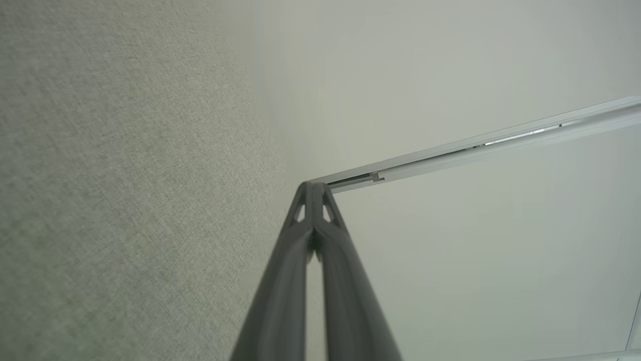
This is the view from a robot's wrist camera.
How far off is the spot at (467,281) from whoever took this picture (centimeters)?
69.2 cm.
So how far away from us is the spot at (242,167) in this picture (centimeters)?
26.9 cm.
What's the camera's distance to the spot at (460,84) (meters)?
0.587 m.
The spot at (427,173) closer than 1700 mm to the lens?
Yes.
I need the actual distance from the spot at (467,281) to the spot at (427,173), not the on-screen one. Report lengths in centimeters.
32.8 cm.
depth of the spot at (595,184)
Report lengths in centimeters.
58.9 cm.
